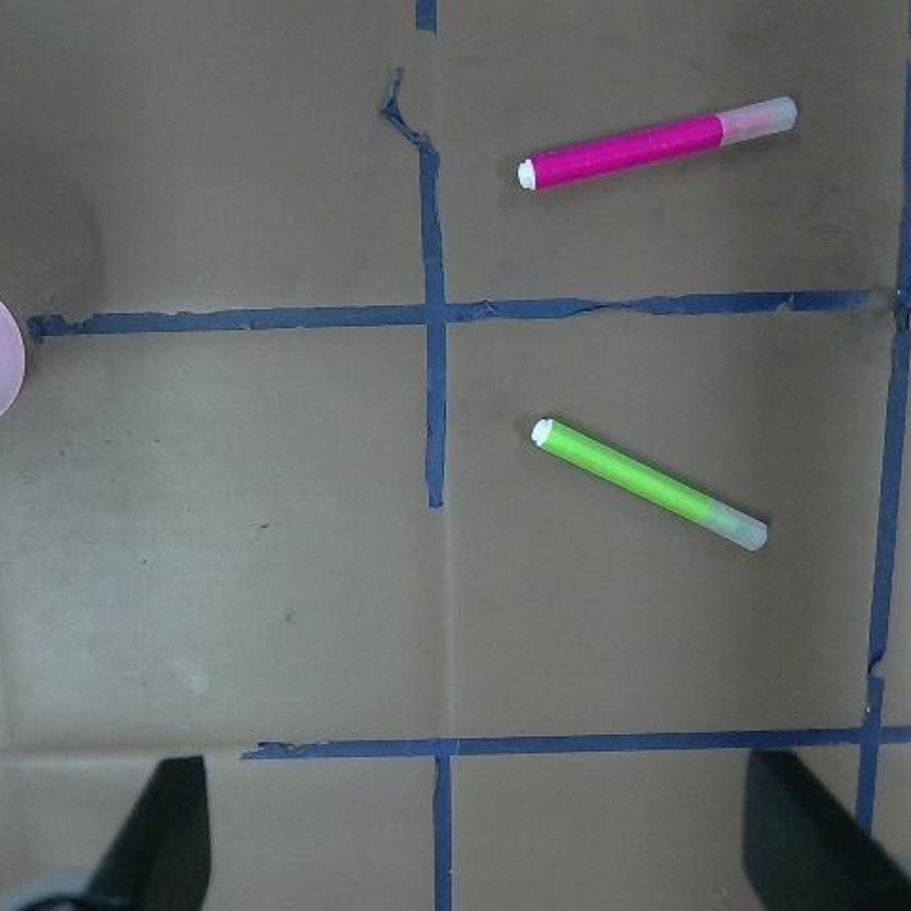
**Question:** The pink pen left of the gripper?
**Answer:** No.

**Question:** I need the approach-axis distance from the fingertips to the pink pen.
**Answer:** 27.8 centimetres.

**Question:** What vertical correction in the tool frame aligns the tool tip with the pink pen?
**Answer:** 18.9 centimetres up.

